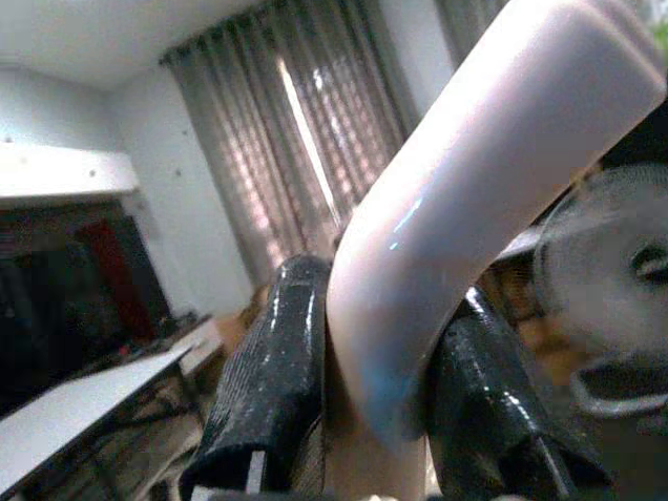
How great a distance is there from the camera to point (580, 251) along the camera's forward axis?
899 millimetres

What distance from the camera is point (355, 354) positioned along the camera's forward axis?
6.7 centimetres

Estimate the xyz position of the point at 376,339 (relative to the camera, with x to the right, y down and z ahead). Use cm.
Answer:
(0.7, 1.4, 6.5)

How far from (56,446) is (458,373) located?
1.293 m

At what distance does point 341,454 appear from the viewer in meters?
0.072

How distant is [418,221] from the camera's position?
0.061 m

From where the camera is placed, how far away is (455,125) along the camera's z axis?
0.199ft

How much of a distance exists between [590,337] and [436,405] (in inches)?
39.41

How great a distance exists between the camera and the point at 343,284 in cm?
6.7

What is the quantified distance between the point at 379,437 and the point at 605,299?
0.995m

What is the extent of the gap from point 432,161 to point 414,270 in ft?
0.053

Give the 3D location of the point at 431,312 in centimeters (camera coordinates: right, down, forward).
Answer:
(1.5, 0.9, 6.4)

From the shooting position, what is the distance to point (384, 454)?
0.072m

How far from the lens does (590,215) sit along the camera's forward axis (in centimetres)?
89.5

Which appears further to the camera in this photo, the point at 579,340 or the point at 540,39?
the point at 579,340

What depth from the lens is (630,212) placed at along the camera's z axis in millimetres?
883

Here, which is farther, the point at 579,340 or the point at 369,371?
the point at 579,340

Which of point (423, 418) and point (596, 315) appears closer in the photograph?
point (423, 418)

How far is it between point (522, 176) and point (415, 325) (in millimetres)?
26

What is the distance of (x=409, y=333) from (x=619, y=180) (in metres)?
1.018

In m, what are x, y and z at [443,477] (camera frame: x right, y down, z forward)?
(0.016, 0.034, 0.063)
